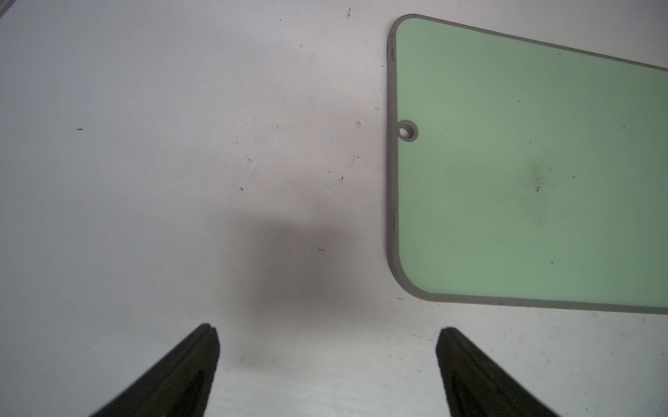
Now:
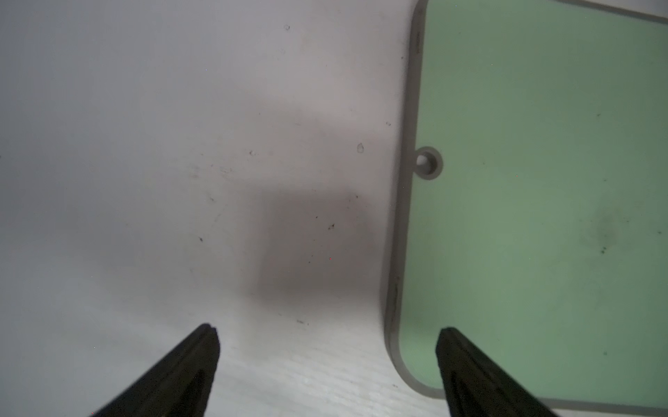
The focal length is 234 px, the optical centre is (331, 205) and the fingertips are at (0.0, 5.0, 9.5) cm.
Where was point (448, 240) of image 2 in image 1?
[428, 183]
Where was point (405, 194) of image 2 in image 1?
[393, 154]
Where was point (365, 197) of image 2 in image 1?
[364, 158]
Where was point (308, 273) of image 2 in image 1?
[325, 212]
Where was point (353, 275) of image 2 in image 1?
[360, 213]
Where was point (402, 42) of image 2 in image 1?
[381, 56]
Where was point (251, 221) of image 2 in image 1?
[279, 175]
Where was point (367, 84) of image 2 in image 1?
[359, 82]
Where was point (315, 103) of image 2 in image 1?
[323, 94]
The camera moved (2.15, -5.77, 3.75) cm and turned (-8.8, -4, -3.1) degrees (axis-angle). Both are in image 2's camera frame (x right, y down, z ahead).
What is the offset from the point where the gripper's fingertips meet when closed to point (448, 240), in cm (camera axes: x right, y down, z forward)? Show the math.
In image 1: (428, 183)
Lens distortion: small
Without the rotation = (428, 183) rotated by (8.8, 4, 3.1) degrees = (453, 151)
Shift in y = 151 - 240 = -89 px
Pixels from centre = 151 - 205 = -54 px
Depth = (focal length * move down - pixels from centre * move ahead) / shift = (234 * (-5.77) - (-54) * 3.75) / (-89) = (-1350.18 - (-202.5)) / (-89) = -1147.68 / (-89) = 12.9 cm
Right of the camera = (x - centre x) * depth / focal length = (448 - 331) * 12.9 / 234 = 6.5 cm
Down from the camera = (y - centre y) * depth / focal length = (240 - 205) * 12.9 / 234 = 1.9 cm
Offset = (right, down, depth) - fingertips = (6.5, 1.9, 12.9) - (0.0, 5.0, 9.5) = (6.5, -3.1, 3.4) cm
Would closing now pinch that exact spot? no
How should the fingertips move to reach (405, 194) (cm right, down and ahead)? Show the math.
In image 1: (393, 154)
Lens distortion: small
Without the rotation = (393, 154) rotated by (8.8, 4, 3.1) degrees = (418, 117)
Shift in y = 117 - 194 = -77 px
Pixels from centre = 117 - 205 = -88 px
Depth = (focal length * move down - pixels from centre * move ahead) / shift = (234 * (-5.77) - (-88) * 3.75) / (-77) = (-1350.18 - (-330)) / (-77) = -1020.18 / (-77) = 13.2 cm
Right of the camera = (x - centre x) * depth / focal length = (405 - 331) * 13.2 / 234 = 4.2 cm
Down from the camera = (y - centre y) * depth / focal length = (194 - 205) * 13.2 / 234 = -0.6 cm
Offset = (right, down, depth) - fingertips = (4.2, -0.6, 13.2) - (0.0, 5.0, 9.5) = (4.2, -5.6, 3.7) cm
Would closing now pinch that exact spot? no
